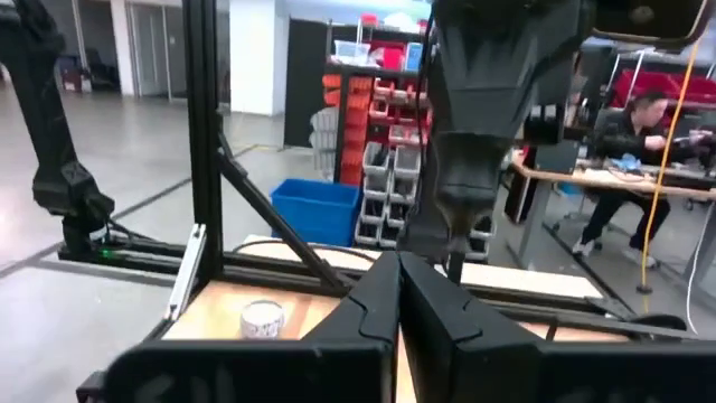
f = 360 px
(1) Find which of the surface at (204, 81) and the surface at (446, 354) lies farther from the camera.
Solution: the surface at (204, 81)
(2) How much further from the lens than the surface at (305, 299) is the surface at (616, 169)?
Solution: about 66.9 inches
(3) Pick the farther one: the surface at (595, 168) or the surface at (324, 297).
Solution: the surface at (595, 168)
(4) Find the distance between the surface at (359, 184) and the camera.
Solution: about 110.6 inches
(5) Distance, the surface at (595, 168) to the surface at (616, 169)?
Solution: about 7.1 inches
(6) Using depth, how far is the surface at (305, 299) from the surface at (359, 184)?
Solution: about 87.2 inches
